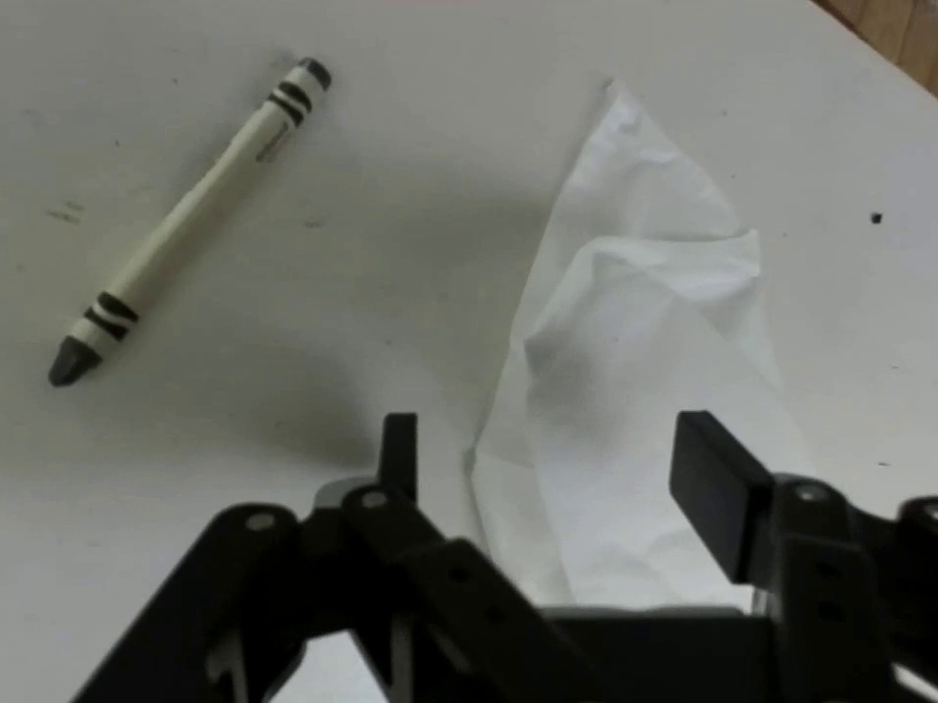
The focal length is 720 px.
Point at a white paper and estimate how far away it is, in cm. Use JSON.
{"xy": [639, 381], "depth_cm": 21.6}
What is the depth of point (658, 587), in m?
0.221
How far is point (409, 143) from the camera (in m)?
0.179
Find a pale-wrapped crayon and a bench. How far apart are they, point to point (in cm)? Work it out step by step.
Pale-wrapped crayon: pixel (188, 215), depth ≈ 15.3 cm
Bench: pixel (35, 538), depth ≈ 14.3 cm
Offset across the image ≈ 7.2 cm
Depth offset = 15.3 − 14.3 = 1.0 cm
Total distance = √(offset across the image² + depth offset²) = √(7.2² + 1.0²) = 7.3 cm
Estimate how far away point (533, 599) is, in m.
0.200
